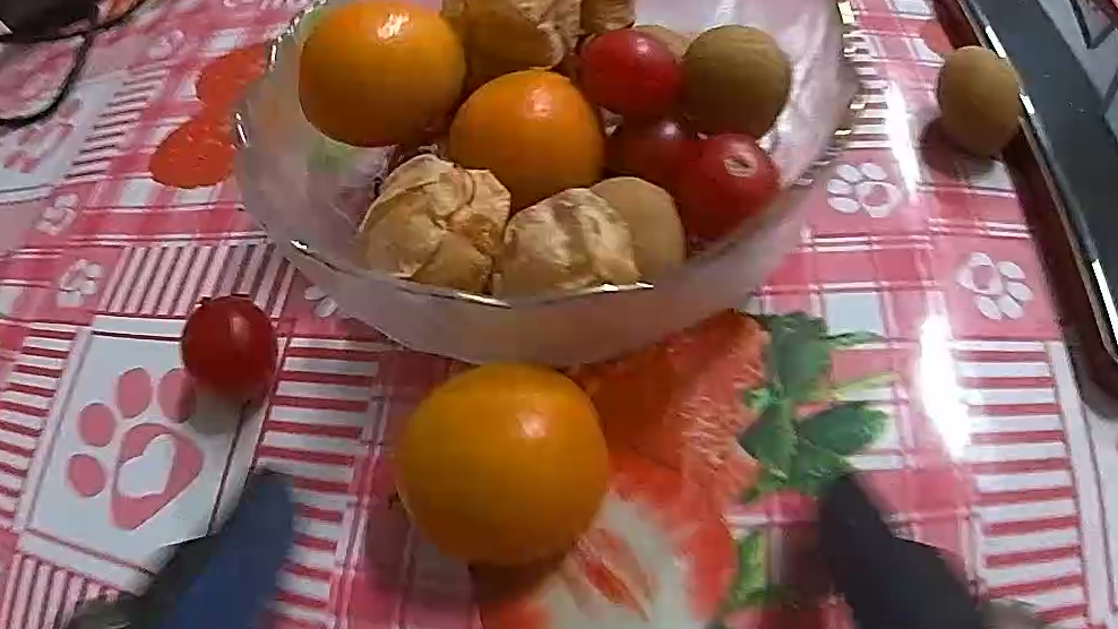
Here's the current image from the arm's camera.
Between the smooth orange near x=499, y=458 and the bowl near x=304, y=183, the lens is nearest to the smooth orange.
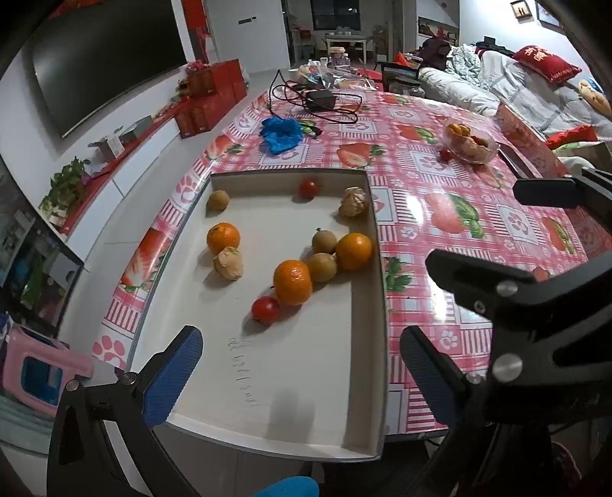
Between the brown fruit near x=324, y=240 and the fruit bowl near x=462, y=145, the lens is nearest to the brown fruit.
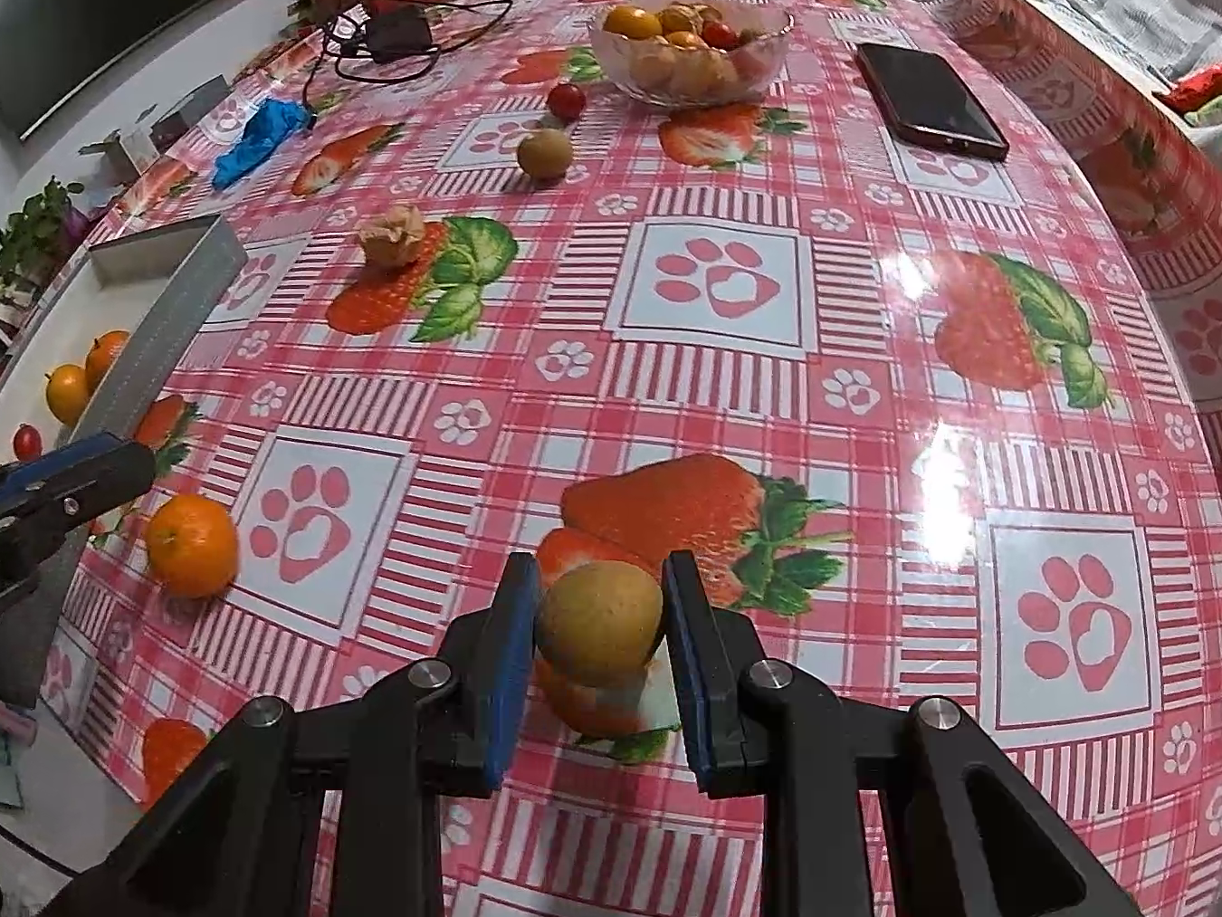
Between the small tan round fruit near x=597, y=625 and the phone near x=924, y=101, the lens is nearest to the small tan round fruit.
